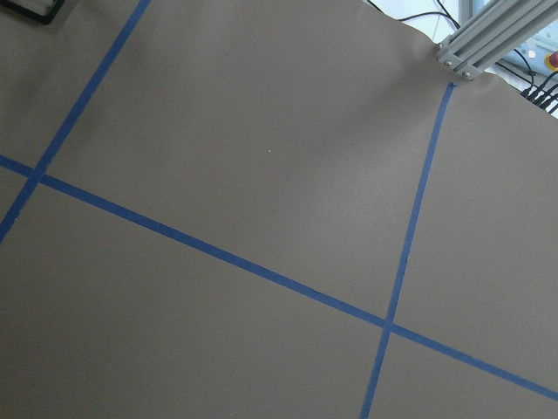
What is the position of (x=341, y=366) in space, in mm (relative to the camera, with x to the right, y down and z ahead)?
(67, 167, 437)

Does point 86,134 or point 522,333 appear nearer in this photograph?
point 86,134

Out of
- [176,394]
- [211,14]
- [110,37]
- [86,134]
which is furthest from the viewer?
[211,14]

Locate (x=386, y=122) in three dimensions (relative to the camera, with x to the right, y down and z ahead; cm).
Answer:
(13.9, -11.4, 52.3)

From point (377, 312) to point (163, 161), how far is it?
0.29m

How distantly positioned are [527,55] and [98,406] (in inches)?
33.87

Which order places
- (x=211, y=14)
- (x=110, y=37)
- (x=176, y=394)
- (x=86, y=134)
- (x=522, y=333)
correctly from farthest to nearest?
(x=522, y=333), (x=211, y=14), (x=110, y=37), (x=86, y=134), (x=176, y=394)

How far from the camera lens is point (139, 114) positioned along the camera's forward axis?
432 millimetres

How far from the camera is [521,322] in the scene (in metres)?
0.52

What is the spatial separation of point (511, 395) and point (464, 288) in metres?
0.14

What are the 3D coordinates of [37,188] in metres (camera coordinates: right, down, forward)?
(-0.232, -0.022, 0.388)

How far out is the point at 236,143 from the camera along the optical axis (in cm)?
45.7

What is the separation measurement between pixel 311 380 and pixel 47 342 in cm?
25.7

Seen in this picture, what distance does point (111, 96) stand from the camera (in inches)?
16.81

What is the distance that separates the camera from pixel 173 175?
42.8cm

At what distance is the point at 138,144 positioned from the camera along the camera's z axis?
1.393 ft

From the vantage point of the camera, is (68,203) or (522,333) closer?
(68,203)

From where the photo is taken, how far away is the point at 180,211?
16.64 inches

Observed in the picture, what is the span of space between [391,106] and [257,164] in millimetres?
204

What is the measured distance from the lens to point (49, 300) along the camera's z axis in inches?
14.58

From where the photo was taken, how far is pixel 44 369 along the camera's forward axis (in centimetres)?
35.8

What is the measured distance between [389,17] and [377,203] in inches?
10.65

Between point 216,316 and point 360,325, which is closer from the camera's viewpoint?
point 216,316
